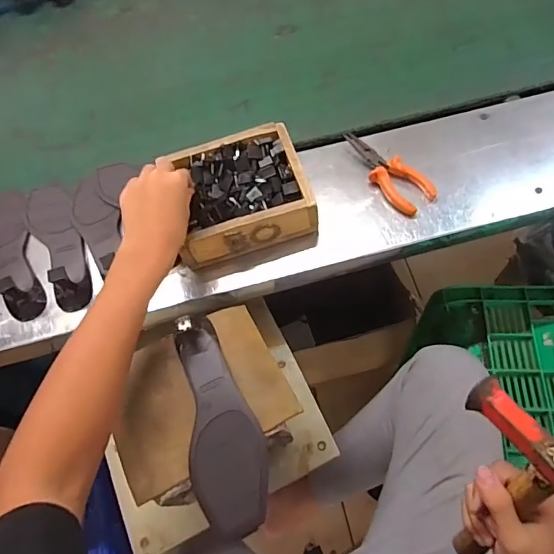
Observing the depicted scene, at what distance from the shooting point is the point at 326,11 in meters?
0.819

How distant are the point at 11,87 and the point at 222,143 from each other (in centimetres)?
51.7

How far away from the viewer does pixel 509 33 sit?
0.775 m

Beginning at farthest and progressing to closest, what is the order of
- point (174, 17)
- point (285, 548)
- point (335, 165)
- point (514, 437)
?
point (285, 548) > point (174, 17) > point (335, 165) > point (514, 437)

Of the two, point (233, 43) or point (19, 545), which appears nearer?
point (19, 545)

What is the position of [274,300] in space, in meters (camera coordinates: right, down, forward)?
(-0.003, 0.066, 1.271)

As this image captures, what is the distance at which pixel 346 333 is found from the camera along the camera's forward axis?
1203mm

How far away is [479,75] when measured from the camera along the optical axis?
735 mm

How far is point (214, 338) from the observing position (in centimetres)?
51.4

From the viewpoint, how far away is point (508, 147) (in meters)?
0.644

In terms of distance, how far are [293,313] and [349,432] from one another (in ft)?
1.757

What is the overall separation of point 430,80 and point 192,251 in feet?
1.589

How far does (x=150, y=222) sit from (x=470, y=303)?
55.0cm

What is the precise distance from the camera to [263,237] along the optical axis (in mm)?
580

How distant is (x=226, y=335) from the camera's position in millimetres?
519

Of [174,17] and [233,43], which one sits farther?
[174,17]

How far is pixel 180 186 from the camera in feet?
1.673

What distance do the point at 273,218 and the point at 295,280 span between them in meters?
0.165

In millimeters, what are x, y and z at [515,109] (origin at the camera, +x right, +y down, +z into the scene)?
(364, -256, 666)

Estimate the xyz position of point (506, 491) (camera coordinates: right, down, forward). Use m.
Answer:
(0.188, 0.175, 0.357)

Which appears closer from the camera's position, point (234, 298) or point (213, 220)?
point (213, 220)

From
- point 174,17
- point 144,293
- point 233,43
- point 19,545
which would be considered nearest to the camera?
point 19,545

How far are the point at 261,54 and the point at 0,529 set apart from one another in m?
0.741
